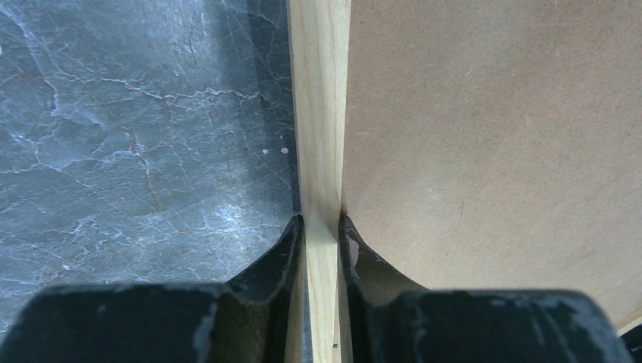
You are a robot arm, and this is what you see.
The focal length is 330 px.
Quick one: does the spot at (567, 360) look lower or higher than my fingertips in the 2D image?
Lower

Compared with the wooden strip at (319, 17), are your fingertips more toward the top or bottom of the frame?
Bottom

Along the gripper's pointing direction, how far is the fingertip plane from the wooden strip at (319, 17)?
Approx. 14 millimeters

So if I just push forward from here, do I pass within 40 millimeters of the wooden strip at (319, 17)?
No

